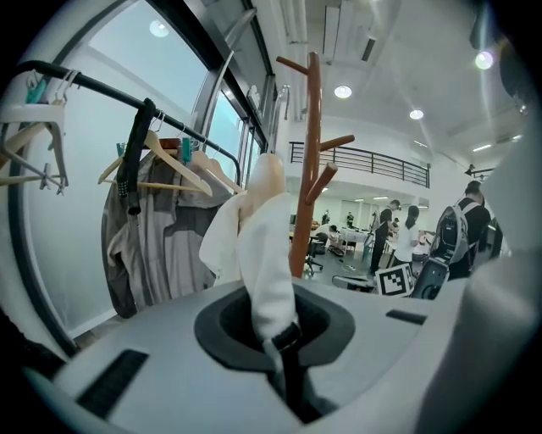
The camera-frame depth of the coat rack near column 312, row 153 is 0.22 m.
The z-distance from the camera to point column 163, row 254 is 0.33 m.
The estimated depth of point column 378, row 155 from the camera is 3.66 m.
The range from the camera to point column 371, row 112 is 3.20 m.
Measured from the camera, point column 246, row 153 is 1.59 m away.
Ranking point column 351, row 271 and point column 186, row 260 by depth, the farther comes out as point column 351, row 271.
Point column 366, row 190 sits 4.18 m from the camera.
